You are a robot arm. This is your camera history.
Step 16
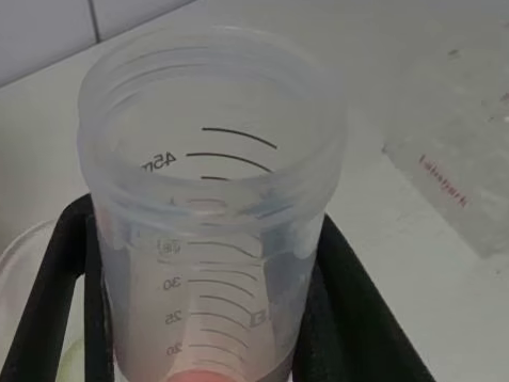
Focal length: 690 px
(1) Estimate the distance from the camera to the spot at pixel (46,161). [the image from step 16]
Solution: Around 16.6in
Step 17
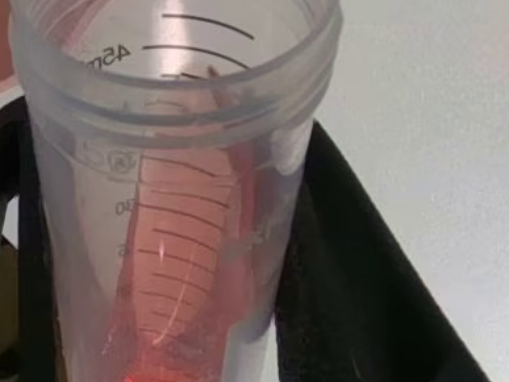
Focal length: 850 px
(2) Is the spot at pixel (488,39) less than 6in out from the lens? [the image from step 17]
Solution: No
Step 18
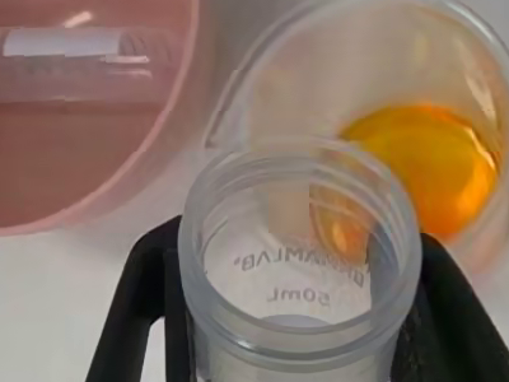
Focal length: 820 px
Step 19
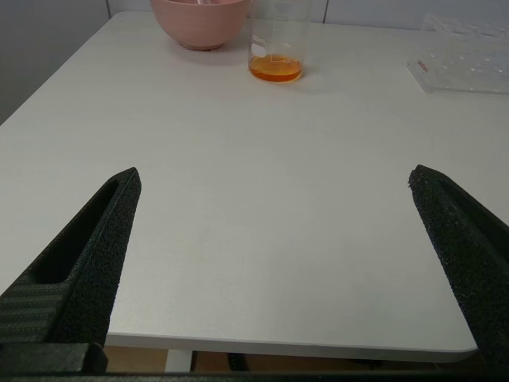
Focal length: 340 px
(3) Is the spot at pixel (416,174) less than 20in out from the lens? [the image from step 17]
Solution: Yes
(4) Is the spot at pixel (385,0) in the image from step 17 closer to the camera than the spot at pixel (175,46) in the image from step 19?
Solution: Yes
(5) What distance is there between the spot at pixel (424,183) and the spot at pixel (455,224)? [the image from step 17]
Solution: Around 0.7in
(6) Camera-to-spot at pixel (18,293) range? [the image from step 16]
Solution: Around 14.6in
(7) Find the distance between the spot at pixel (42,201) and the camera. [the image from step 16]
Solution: Around 16.0in
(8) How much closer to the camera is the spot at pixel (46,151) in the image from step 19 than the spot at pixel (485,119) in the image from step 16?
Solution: 3.1in
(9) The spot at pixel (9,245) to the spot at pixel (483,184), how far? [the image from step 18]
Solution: Around 8.5in
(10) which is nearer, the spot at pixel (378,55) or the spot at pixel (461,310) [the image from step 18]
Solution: The spot at pixel (461,310)
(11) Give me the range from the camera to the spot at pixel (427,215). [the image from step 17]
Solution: Around 11.8in
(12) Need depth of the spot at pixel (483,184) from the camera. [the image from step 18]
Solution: Around 12.2in
